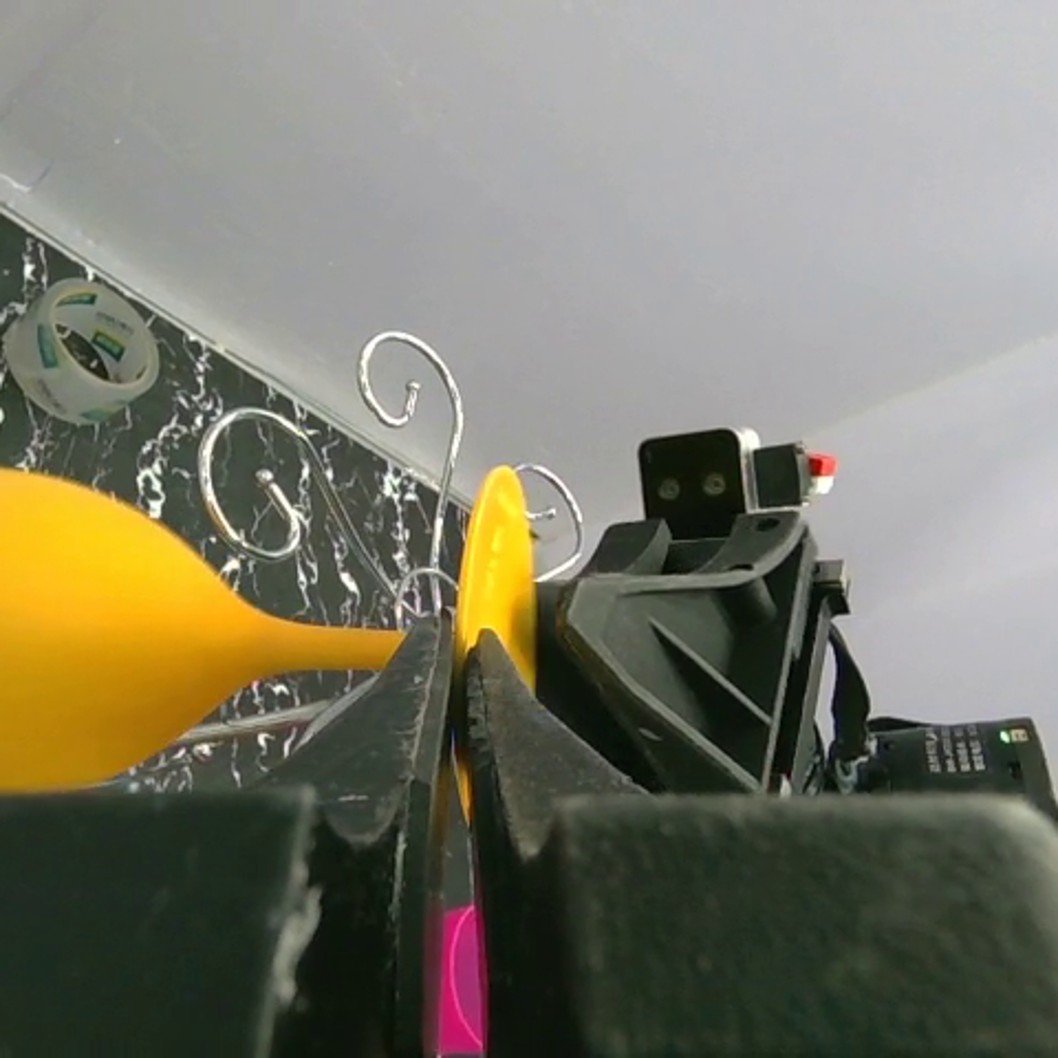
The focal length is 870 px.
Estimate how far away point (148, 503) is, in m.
0.657
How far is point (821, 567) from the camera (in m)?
0.274
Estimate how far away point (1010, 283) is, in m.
0.834
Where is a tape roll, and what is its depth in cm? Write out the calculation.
Position in the image: (60, 331)
Edge pixels: (35, 403), (131, 306)
Size in pixels = √((131 − 35)² + (403 − 306)²) = 136 px
Real size ≈ 10.4 cm
Distance = focal length × real size / size in pixels = 870 × 10.4 / 136 = 66.5 cm
